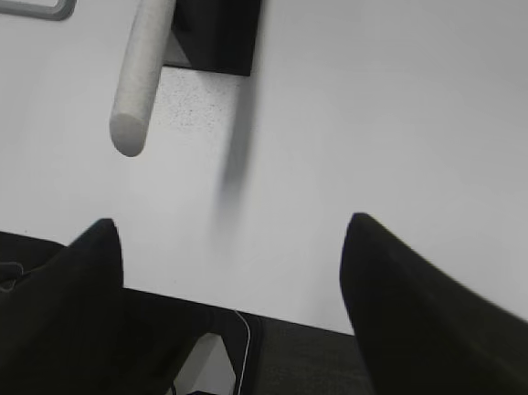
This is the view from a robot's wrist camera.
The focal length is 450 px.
(1) Is the handle near <151, 27> to the gripper's left or to its right?
Solution: Left.
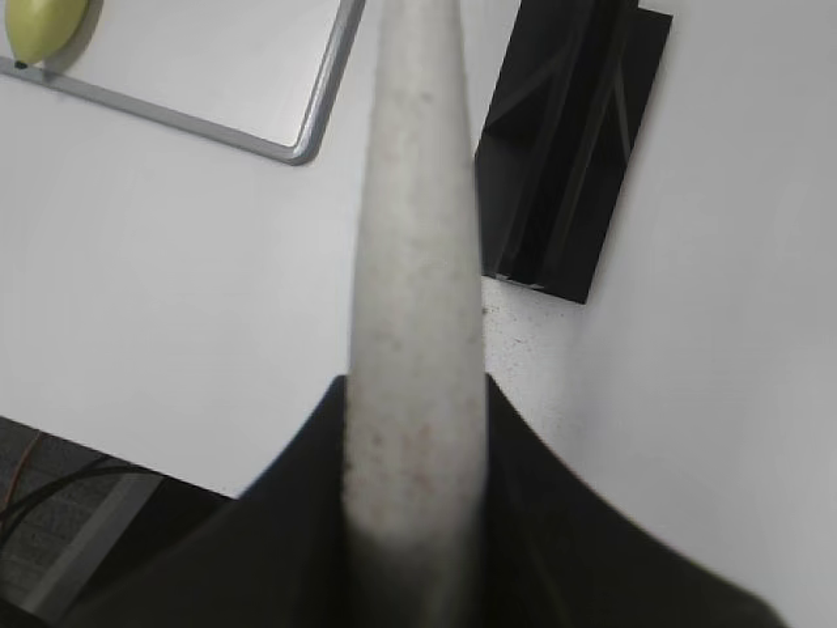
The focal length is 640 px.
(2) Is the banana near <42, 26> to the gripper's left or to its right?
Solution: Left.
